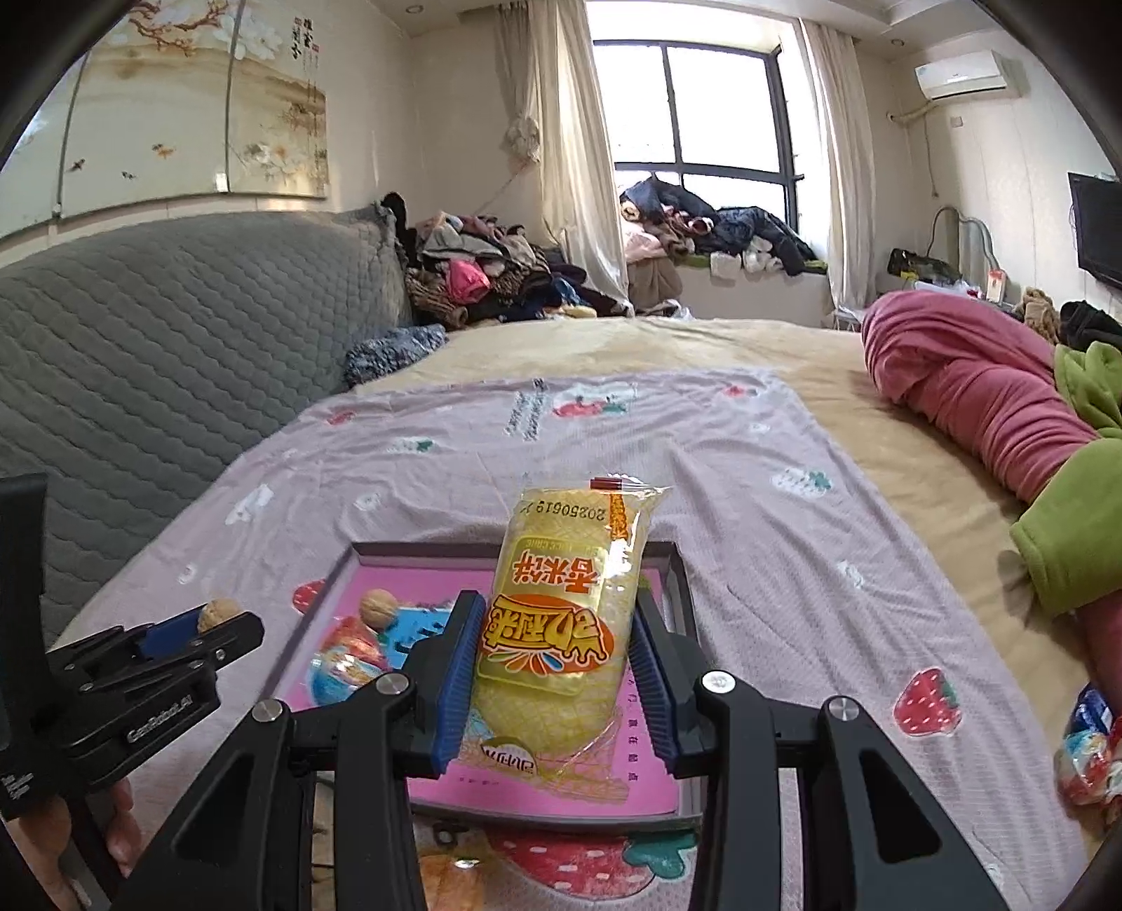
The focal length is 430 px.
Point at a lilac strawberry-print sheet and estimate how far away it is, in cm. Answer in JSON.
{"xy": [820, 596], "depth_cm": 30.2}
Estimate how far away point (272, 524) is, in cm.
46.5
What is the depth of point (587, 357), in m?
0.999
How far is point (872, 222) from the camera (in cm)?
182.4
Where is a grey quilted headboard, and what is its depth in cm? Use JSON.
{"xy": [216, 343], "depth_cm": 65.2}
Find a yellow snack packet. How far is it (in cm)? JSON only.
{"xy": [551, 662], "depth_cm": 9.5}
